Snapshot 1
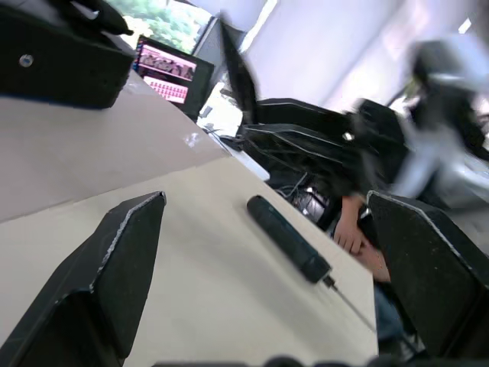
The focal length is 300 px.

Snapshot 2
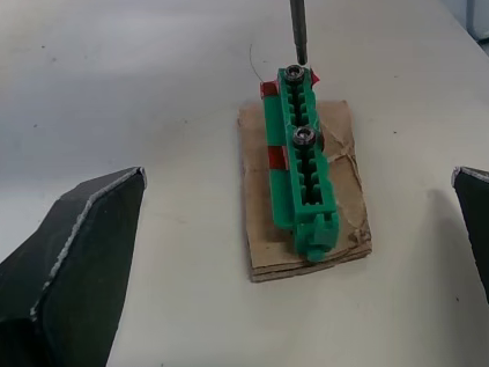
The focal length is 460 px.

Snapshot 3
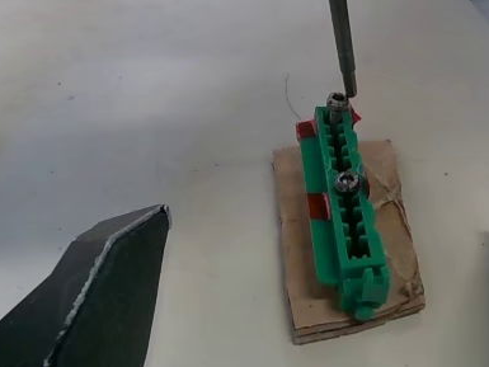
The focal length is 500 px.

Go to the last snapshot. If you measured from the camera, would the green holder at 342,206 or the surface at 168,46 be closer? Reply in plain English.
The nearer one is the green holder at 342,206.
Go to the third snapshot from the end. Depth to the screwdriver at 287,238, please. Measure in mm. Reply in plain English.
I'd estimate 453 mm.
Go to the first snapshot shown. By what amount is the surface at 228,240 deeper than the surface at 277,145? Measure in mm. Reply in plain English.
Just about 212 mm.
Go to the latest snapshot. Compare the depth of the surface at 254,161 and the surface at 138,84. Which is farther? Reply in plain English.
That's the surface at 138,84.
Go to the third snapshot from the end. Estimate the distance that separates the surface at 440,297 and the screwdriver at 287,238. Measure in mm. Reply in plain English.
Approximately 391 mm.
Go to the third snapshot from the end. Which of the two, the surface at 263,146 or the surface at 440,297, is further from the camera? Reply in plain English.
Probably the surface at 263,146.
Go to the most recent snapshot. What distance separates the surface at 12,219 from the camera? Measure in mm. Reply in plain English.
126 mm.
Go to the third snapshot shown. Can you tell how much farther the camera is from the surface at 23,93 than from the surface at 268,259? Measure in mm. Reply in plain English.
Looks like 50 mm.
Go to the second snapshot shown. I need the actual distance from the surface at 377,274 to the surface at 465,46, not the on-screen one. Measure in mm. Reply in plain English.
roughly 85 mm
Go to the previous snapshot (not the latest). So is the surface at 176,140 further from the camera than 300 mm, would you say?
no
